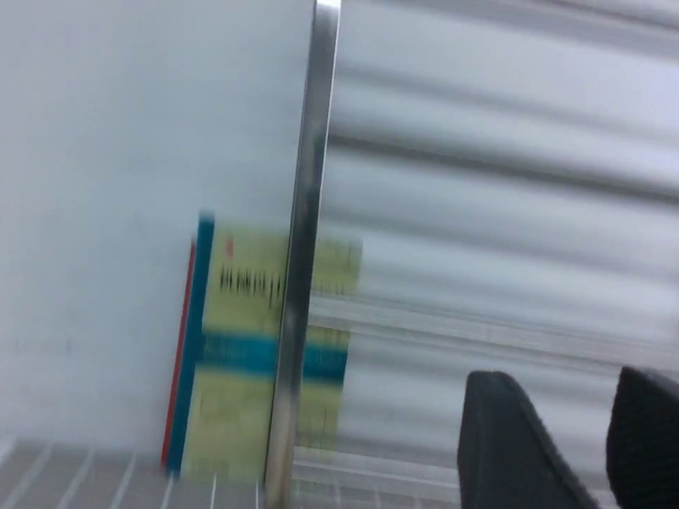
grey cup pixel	Not found
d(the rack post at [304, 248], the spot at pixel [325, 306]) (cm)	10.4
